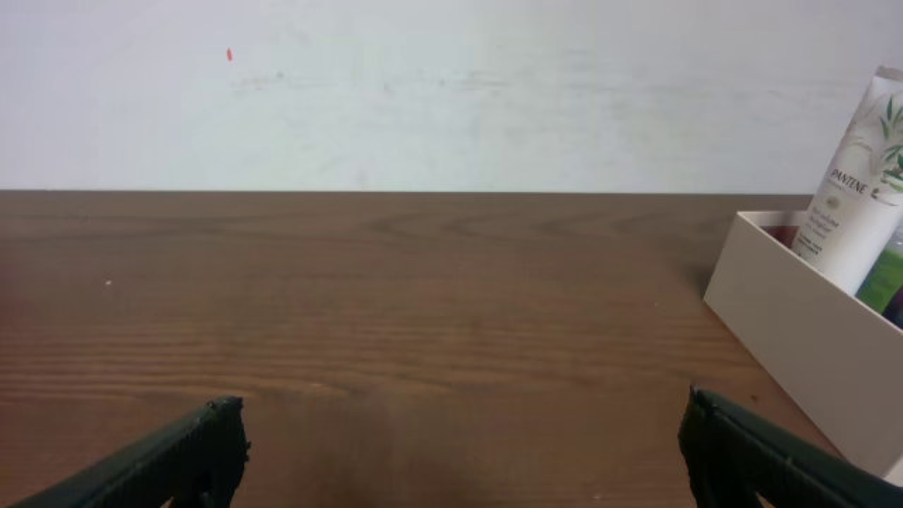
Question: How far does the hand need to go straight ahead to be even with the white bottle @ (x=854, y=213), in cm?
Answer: 21.0cm along the approach axis.

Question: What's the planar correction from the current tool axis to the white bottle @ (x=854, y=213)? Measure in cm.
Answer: You'd move 26.3cm right and 3.5cm down.

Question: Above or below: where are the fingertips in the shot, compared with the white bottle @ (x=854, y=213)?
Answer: In the shot, the fingertips are below the white bottle @ (x=854, y=213).

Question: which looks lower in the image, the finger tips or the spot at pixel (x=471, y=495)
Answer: The spot at pixel (x=471, y=495) is lower in the image.

